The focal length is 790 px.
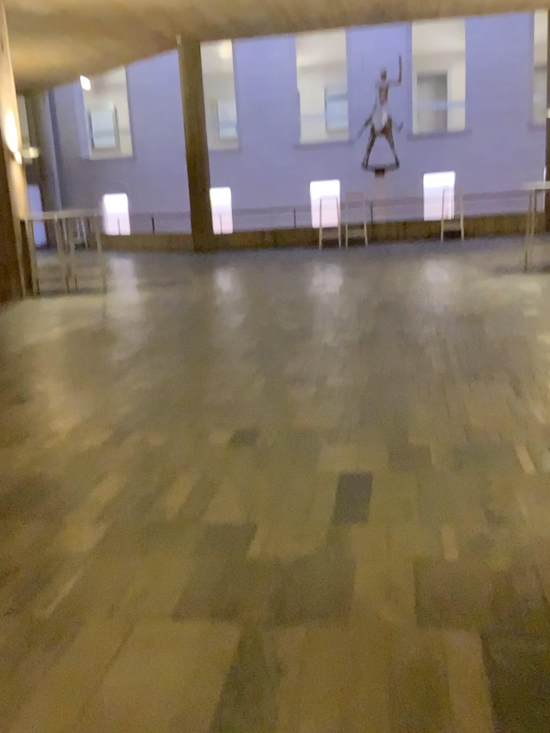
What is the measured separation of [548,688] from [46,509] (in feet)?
7.35

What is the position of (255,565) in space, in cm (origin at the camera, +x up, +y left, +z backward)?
(-72, 7, -286)

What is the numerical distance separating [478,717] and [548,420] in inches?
102

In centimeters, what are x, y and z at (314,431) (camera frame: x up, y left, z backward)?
(-36, -22, -437)

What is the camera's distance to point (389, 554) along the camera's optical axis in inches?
114

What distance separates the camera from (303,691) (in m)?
2.11

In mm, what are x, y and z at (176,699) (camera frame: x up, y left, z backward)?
(-893, 263, -2108)

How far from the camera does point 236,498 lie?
3483 millimetres

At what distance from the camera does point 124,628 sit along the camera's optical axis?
8.15 feet

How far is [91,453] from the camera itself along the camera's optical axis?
419 cm

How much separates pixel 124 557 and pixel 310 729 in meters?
1.22

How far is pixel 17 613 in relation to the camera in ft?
8.55

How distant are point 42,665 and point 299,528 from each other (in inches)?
46.3

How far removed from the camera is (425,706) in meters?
2.03

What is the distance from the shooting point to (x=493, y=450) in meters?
3.91

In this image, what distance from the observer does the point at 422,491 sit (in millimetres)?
3453
